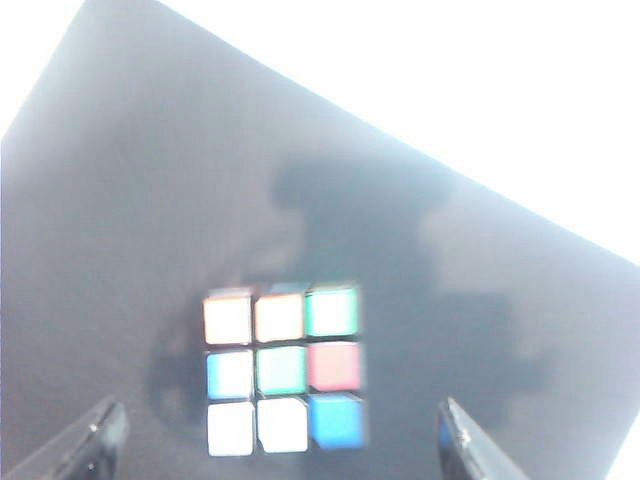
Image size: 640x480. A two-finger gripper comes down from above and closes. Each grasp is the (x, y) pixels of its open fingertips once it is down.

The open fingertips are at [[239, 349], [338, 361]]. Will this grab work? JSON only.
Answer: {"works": false, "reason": "too_narrow"}

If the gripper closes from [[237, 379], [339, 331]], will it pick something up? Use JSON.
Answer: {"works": false, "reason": "too_narrow"}

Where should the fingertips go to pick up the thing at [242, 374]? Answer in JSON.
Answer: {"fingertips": [[199, 357], [377, 353]]}

